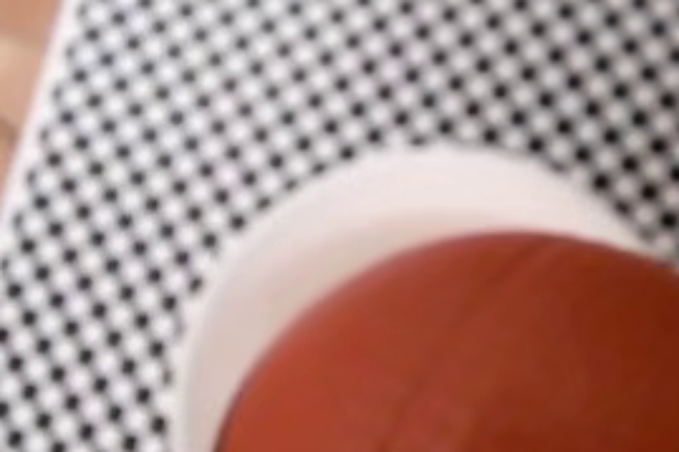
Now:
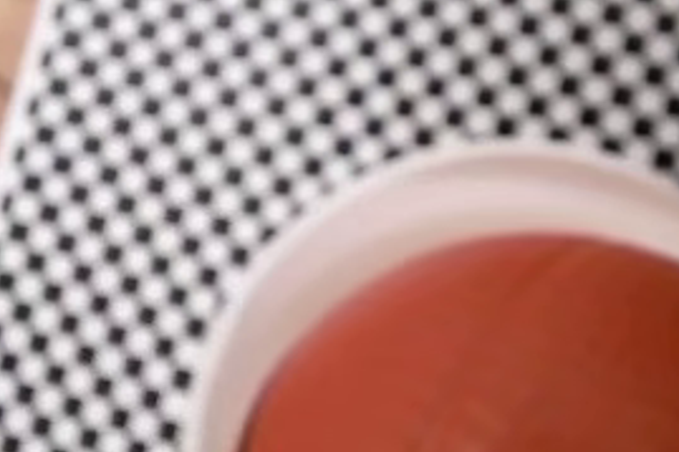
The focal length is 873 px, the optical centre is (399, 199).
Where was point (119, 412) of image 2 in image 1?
[114, 409]
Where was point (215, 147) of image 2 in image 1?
[205, 172]
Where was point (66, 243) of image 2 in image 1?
[71, 256]
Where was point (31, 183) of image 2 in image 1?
[41, 202]
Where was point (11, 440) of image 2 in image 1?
[15, 434]
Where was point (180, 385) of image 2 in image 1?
[169, 381]
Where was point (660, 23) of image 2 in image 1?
[597, 64]
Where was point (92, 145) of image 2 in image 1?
[96, 168]
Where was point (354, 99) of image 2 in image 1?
[329, 129]
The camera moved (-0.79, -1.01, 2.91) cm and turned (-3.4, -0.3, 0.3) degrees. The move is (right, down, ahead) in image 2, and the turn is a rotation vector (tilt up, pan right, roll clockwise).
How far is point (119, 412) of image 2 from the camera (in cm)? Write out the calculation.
Same point in image 1: (114, 409)
Lens distortion: small
Without the rotation = (114, 409) rotated by (3.4, 0.3, -0.3) degrees = (123, 356)
Disparity in y = 356 − 412 = -56 px
Pixels from centre = 356 − 199 = 157 px
Depth = (focal length × move down − pixels from centre × move ahead) / disparity = (873 × (-1.01) − 157 × 2.91) / (-56) = (-881.73 − 456.87) / (-56) = -1338.6 / (-56) = 23.9 cm
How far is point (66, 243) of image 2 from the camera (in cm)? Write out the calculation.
Same point in image 1: (71, 256)
Lens distortion: small
Without the rotation = (71, 256) rotated by (3.4, 0.3, -0.3) degrees = (77, 206)
Disparity in y = 206 − 243 = -37 px
Pixels from centre = 206 − 199 = 7 px
Depth = (focal length × move down − pixels from centre × move ahead) / disparity = (873 × (-1.01) − 7 × 2.91) / (-37) = (-881.73 − 20.37) / (-37) = -902.1 / (-37) = 24.4 cm
